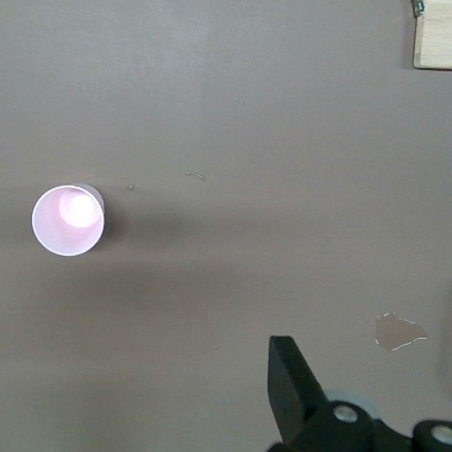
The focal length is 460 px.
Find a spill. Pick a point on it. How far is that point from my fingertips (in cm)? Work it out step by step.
Where the fingertips would meet: pixel (135, 345), depth ≈ 16.4 cm
Spill: pixel (394, 332), depth ≈ 59.9 cm
Ahead = object depth - fingertip depth = 59.9 - 16.4 = 43.5 cm
Right of the fingertips ≈ 31.2 cm
Down from the fingertips ≈ 14.8 cm
Distance = √(ahead² + right² + down²) = √(43.5² + 31.2² + 14.8²) = 55.5 cm
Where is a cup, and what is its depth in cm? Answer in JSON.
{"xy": [69, 213], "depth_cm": 57.3}
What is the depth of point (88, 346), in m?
0.60
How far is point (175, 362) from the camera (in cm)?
60.1
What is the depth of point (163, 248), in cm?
58.1
